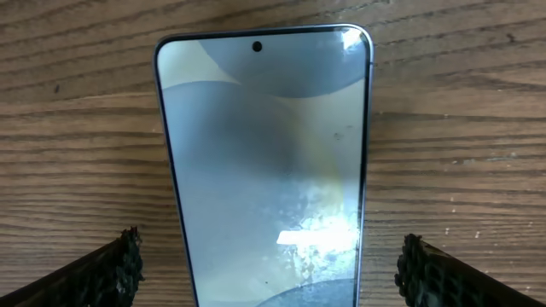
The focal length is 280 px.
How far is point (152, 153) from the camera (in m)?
0.117
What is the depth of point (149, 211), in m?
0.126
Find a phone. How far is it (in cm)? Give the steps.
Position in the image: (265, 162)
Opposite edges: (170, 165), (366, 165)
Size in pixels = 366 - 170 = 196 px
True size ≈ 7.6 cm
Depth = focal length × true size / size in pixels = 280 × 7.6 / 196 = 10.9 cm
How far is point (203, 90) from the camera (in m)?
0.098
